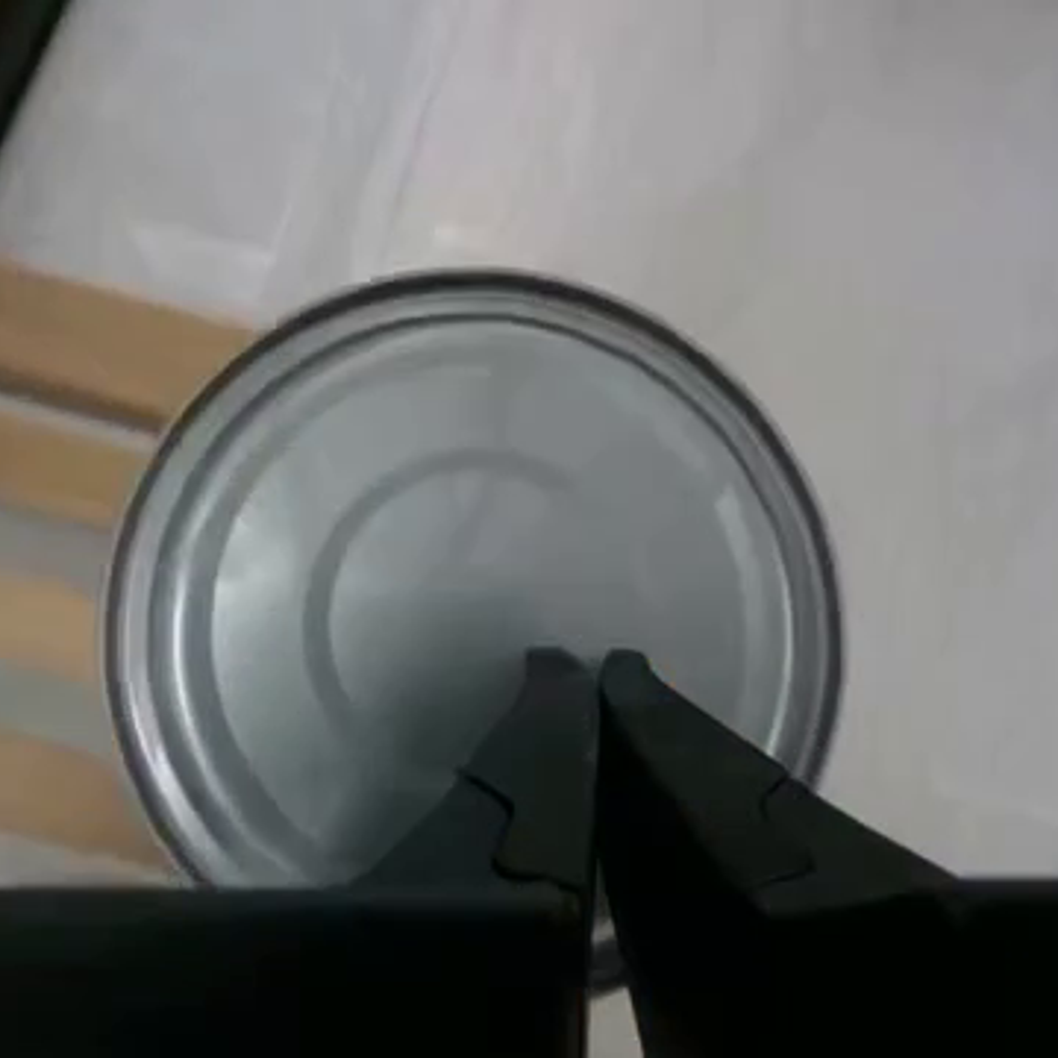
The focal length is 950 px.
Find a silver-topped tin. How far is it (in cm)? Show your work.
Pixel: (471, 480)
Edge pixels: (105, 637), (802, 484)
Span in pixels = √((802 - 105)² + (637 - 484)²) = 714 px
Actual span ≈ 8.9 cm
Depth = focal length × actual span / span in pixels = 950 × 8.9 / 714 = 11.8 cm
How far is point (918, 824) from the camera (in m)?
0.34
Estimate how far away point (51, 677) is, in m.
0.18
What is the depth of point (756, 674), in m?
0.12
